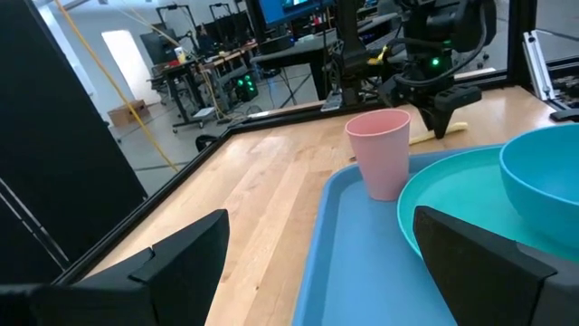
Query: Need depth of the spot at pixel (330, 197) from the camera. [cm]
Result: approx. 40.9 cm
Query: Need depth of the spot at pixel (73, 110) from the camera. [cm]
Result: approx. 207.0 cm
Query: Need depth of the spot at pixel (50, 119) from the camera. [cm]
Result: approx. 189.8 cm
